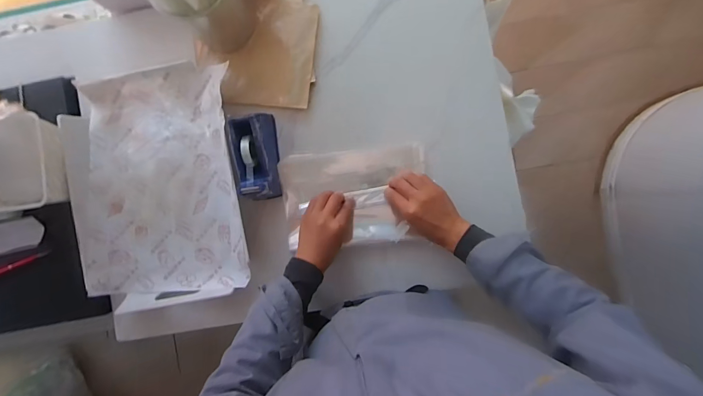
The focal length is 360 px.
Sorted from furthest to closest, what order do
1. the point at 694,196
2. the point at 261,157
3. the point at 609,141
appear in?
the point at 609,141 → the point at 694,196 → the point at 261,157

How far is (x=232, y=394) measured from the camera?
40.0 centimetres

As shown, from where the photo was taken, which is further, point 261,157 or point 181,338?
point 181,338

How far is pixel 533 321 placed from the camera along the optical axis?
1.501 feet

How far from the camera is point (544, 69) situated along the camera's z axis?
1722 millimetres

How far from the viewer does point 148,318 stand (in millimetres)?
595

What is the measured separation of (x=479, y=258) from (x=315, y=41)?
0.436m

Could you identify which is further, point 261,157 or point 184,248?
point 184,248

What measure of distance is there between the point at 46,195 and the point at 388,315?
0.538 meters

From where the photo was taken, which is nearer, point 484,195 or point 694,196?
point 484,195

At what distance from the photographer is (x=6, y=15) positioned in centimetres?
82.6

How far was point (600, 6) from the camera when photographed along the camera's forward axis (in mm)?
1640

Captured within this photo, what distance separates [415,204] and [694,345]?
4.135 ft

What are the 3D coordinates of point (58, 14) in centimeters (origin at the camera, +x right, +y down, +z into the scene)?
(-59.6, -37.4, 72.8)

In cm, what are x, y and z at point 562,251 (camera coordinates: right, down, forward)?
(90.2, 22.8, 153.1)

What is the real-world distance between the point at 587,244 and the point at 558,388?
151.6cm

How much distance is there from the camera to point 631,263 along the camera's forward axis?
1.318 m

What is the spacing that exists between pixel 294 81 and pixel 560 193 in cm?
146.1

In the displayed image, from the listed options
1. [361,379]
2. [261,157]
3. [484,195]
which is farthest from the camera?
[484,195]

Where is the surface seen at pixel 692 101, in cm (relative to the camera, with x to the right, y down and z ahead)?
(115.2, -32.6, 121.0)

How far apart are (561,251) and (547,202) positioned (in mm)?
251

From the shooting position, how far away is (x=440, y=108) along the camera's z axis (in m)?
0.608

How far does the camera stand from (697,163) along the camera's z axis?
3.655ft
